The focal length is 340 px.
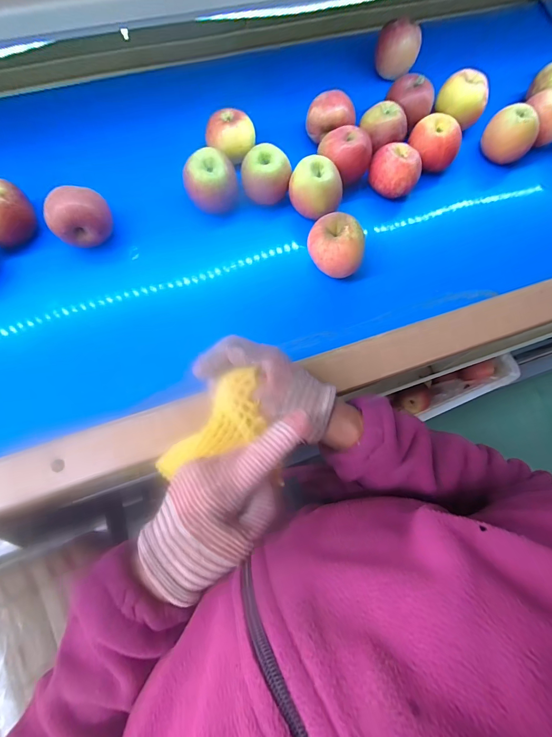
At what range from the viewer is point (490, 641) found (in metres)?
0.134

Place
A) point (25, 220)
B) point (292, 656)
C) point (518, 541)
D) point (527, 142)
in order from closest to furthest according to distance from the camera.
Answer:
point (292, 656), point (518, 541), point (25, 220), point (527, 142)

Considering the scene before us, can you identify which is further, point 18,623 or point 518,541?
point 18,623

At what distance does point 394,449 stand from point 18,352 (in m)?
0.668

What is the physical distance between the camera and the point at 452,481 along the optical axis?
286 mm

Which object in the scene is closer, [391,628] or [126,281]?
[391,628]

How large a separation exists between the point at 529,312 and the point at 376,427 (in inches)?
12.73

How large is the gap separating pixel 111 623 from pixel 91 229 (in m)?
0.406

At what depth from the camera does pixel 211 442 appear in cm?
28.9

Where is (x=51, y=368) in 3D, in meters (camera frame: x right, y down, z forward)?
(-0.441, 0.001, 0.667)

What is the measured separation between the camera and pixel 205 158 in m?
0.433

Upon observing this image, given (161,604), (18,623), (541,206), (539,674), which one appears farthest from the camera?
(541,206)

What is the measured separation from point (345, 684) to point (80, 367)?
28.87 inches

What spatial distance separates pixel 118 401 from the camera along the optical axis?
76.1 centimetres

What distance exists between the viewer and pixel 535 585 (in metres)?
0.154

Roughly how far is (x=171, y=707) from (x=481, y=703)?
0.150 m

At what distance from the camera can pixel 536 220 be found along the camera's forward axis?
2.127 ft

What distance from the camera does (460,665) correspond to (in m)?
0.133

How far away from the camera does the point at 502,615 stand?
0.140 m

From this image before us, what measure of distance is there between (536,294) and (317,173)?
0.324 meters

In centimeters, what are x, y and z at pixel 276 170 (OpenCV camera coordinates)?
(0.1, -25.8, 44.3)

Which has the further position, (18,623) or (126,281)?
(126,281)

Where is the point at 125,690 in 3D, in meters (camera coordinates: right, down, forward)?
(-0.094, 0.200, 0.211)
